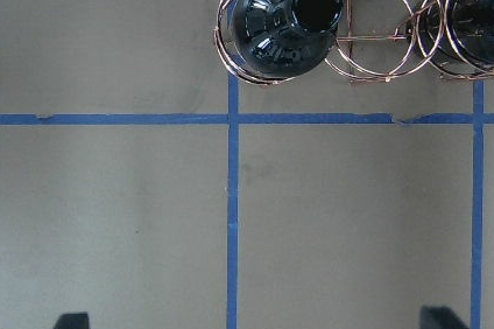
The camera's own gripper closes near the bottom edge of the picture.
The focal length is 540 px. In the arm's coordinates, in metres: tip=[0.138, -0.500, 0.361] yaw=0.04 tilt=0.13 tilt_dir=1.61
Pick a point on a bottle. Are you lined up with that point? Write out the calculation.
Bottle: at (287, 12)
Where the gripper would land: (226, 197)
Error right in the image ~ 0.029 m
Error up in the image ~ 0.118 m
Image right, in the arm's axes = (cos(yaw), sin(yaw)) = (cos(0.04), sin(0.04)) = (0.999, 0.040)
Image up, in the arm's axes = (-sin(yaw), cos(yaw)) = (-0.040, 0.999)
Move = error right * image right + error up * image up = 0.029 * (0.999, 0.040) + 0.118 * (-0.040, 0.999) = (0.024, 0.119) m
Target = tip + move = (0.138, -0.500) + (0.024, 0.119) = (0.162, -0.381) m
Length of the move = sqrt(0.024**2 + 0.119**2) = 0.121 m
Lined up (within 0.02 m)? 0.121 >= 0.02, so no
